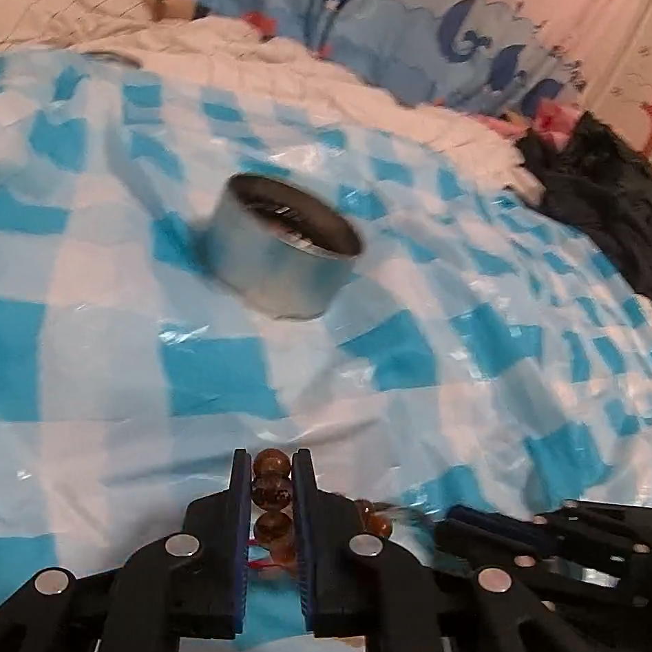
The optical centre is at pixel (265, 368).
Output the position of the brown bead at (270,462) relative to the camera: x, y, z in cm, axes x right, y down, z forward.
(0.2, 3.3, 13.1)
